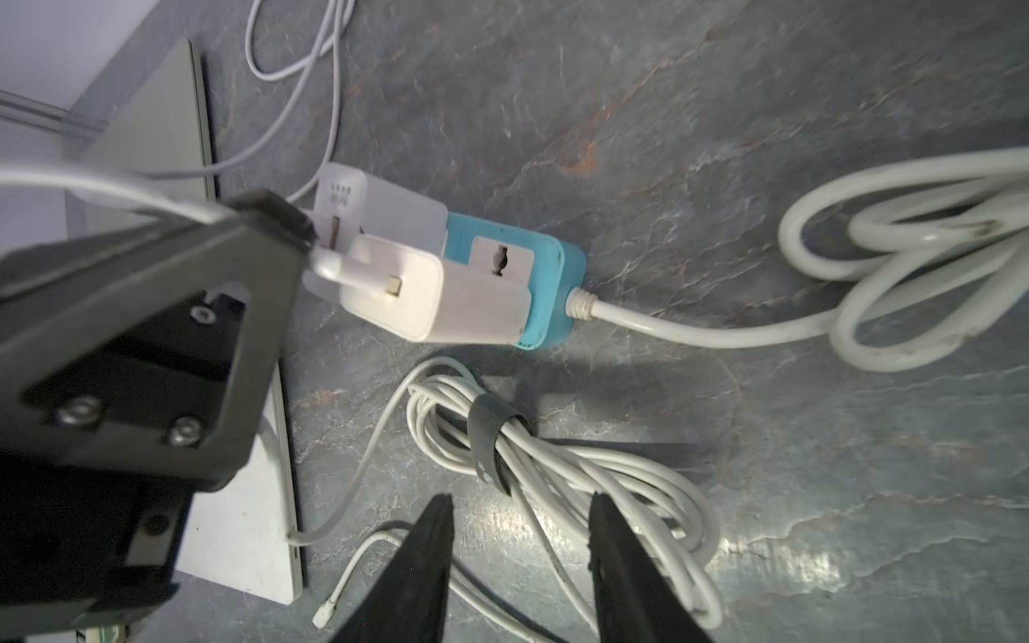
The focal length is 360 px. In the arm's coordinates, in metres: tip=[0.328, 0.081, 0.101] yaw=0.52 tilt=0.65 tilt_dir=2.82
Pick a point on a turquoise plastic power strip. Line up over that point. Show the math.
Turquoise plastic power strip: pixel (559, 262)
Spot straight below the gripper: (601, 426)
Error right in the image ~ -0.010 m
Error up in the image ~ 0.070 m
Image right, in the arm's axes = (cos(yaw), sin(yaw)) = (cos(0.52), sin(0.52)) = (0.868, 0.497)
Image up, in the arm's axes = (-sin(yaw), cos(yaw)) = (-0.497, 0.868)
Move = error right * image right + error up * image up = -0.010 * (0.868, 0.497) + 0.070 * (-0.497, 0.868) = (-0.043, 0.056) m
New position = tip + move = (0.328, 0.081) + (-0.043, 0.056) = (0.285, 0.137) m
Length of the move = sqrt((-0.043)**2 + 0.056**2) = 0.071 m
Already lined up (within 0.02 m)? 0.071 >= 0.02, so no
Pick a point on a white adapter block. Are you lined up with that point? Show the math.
White adapter block: pixel (455, 304)
Spot straight below the gripper: (601, 426)
Error right in the image ~ -0.028 m
Error up in the image ~ 0.053 m
Image right, in the arm's axes = (cos(yaw), sin(yaw)) = (cos(0.52), sin(0.52)) = (0.868, 0.497)
Image up, in the arm's axes = (-sin(yaw), cos(yaw)) = (-0.497, 0.868)
Move = error right * image right + error up * image up = -0.028 * (0.868, 0.497) + 0.053 * (-0.497, 0.868) = (-0.051, 0.032) m
New position = tip + move = (0.328, 0.081) + (-0.051, 0.032) = (0.277, 0.113) m
Length of the move = sqrt((-0.051)**2 + 0.032**2) = 0.060 m
Lined up (within 0.02 m)? 0.060 >= 0.02, so no
